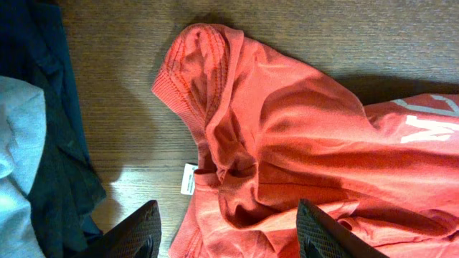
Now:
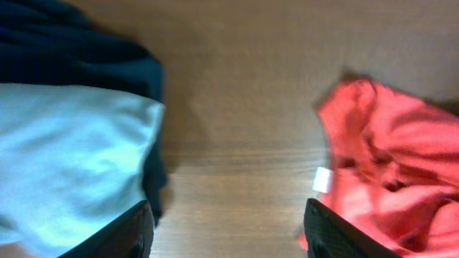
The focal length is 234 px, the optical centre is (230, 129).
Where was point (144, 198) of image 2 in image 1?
[44, 243]
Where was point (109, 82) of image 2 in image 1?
out of view
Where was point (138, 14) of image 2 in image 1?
out of view
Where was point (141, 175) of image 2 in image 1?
[36, 208]
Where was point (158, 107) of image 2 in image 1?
[32, 93]
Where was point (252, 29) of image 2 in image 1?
out of view
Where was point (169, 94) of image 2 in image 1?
[85, 63]
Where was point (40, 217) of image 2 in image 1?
out of view
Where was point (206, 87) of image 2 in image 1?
[147, 49]
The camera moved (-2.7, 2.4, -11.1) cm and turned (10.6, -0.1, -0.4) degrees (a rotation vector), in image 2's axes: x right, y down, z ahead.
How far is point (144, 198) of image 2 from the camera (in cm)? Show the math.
In image 1: (44, 243)
Lens distortion: small
Corrected for the turn = (44, 243) rotated by (-10.6, 0.1, 0.4) degrees = (22, 301)
Disparity in x = 22 - 144 = -122 px
Pixels from centre = 22 - 230 = -208 px
Depth = (focal length * move right - pixels from centre * move ahead) / disparity = (234 * (-2.7) - (-208) * (-11.1)) / (-122) = (-631.8 - 2308.8) / (-122) = -2940.6 / (-122) = 24.1 cm
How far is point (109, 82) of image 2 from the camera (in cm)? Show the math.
In image 1: out of view, so can't triangulate
Depth ~ 23.0 cm
